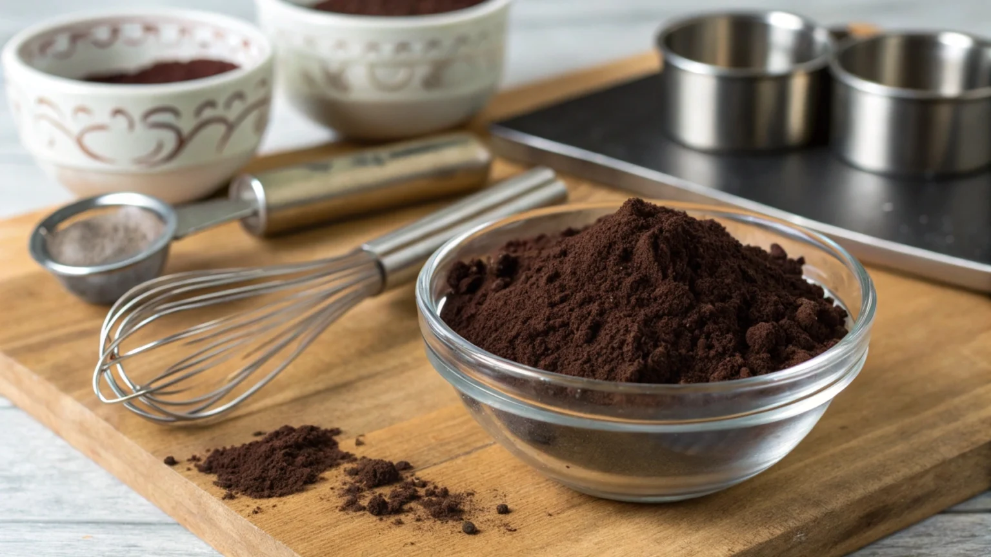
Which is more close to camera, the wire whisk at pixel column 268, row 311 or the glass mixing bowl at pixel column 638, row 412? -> the glass mixing bowl
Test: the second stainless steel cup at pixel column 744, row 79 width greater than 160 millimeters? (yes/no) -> no
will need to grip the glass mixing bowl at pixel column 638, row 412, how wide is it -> 127 millimeters
